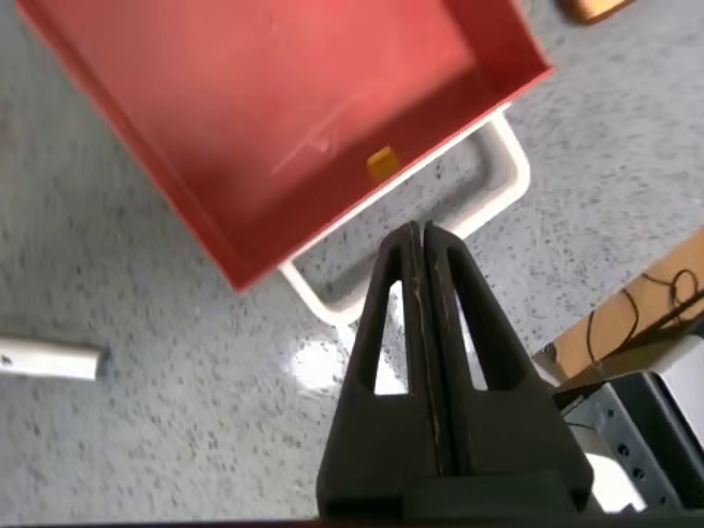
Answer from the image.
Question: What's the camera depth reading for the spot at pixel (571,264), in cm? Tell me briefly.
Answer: Looks like 31.5 cm.

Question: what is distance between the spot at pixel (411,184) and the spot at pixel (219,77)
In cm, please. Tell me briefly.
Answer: Around 12.4 cm, point to point.

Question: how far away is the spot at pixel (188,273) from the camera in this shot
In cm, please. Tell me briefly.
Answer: About 27.0 cm.

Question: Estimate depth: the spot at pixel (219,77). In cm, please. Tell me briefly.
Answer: Its depth is about 26.2 cm.

